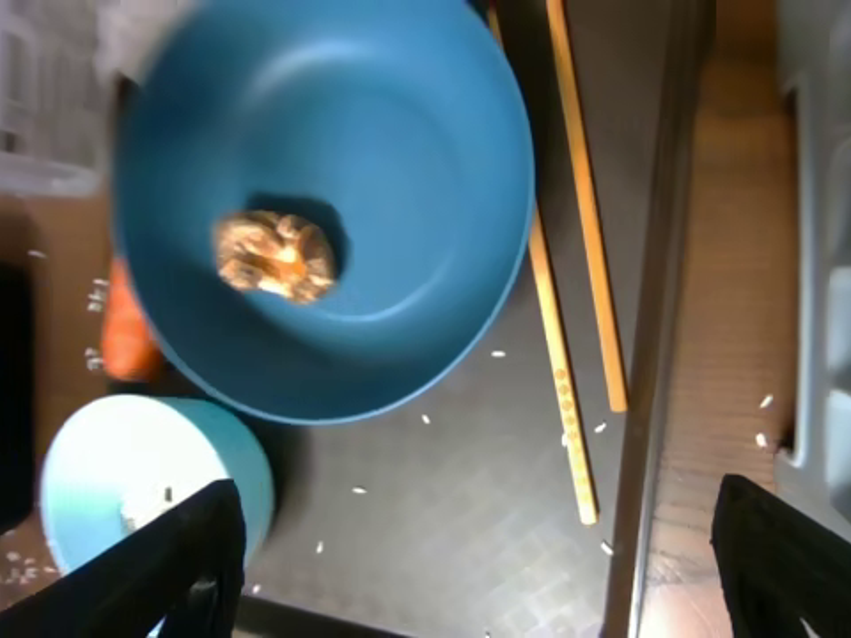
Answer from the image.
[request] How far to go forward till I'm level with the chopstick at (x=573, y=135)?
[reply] 19.8 cm
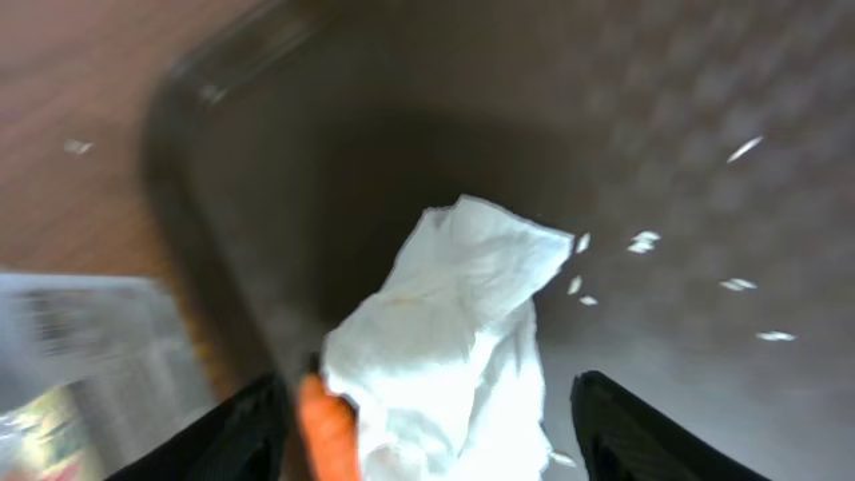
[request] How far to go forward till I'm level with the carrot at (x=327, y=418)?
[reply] 4.1 cm
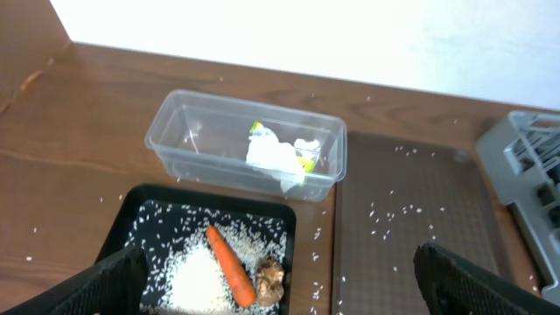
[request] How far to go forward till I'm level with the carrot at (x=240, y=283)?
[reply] 20.9 cm
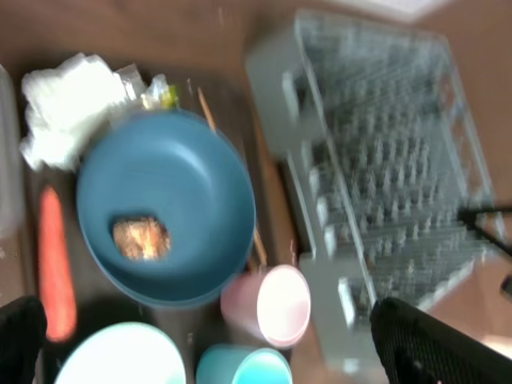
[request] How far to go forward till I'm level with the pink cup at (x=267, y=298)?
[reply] 20.2 cm
